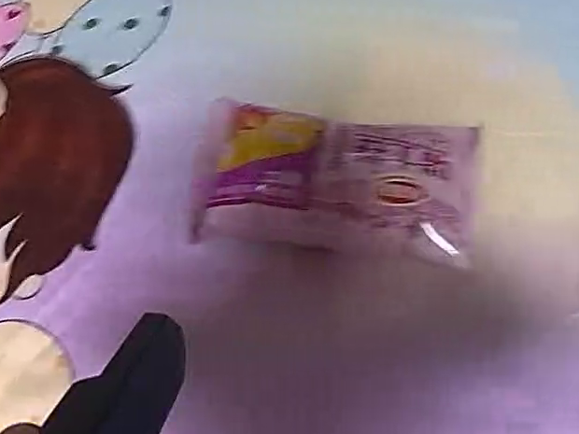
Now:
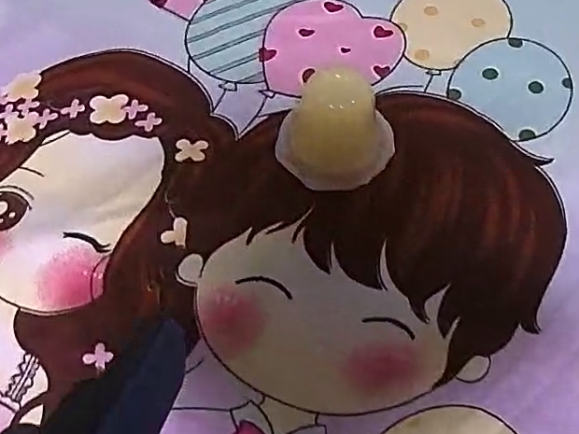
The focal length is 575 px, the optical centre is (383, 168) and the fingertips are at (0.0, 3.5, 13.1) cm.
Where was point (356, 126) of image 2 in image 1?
out of view
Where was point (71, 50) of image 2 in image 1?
out of view
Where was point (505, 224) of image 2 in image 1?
[75, 154]
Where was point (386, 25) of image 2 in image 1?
[16, 7]
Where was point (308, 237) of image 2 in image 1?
out of view
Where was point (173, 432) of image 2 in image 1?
out of view
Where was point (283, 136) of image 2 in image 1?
out of view
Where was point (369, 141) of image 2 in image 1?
out of view
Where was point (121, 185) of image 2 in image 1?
out of view
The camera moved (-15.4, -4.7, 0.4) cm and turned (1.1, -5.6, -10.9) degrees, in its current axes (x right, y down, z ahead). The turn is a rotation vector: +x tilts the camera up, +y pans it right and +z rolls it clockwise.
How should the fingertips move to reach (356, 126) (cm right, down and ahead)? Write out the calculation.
Match in image 1: out of view, so can't triangulate
Estimated depth: about 21.5 cm
Right of the camera = (x - centre x) * depth / focal length = (356 - 383) * 21.5 / 575 = -1.0 cm
Down from the camera = (y - centre y) * depth / focal length = (126 - 168) * 21.5 / 575 = -1.6 cm
From the fingertips = (right, down, depth) - fingertips = (-1.0, -1.6, 21.5) - (0.0, 3.5, 13.1) = (-1.0, -5.1, 8.4) cm
Would the fingertips close on that exact spot? no
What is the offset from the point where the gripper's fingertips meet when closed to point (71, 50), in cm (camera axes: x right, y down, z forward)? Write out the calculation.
Match in image 1: out of view, so can't triangulate
Estimated depth: about 23.9 cm
Right of the camera: about -14.8 cm
Down from the camera: about -5.5 cm
From the fingertips = (right, down, depth) - fingertips = (-14.8, -5.5, 23.9) - (0.0, 3.5, 13.1) = (-14.8, -9.0, 10.8) cm
Would the fingertips close on that exact spot? no
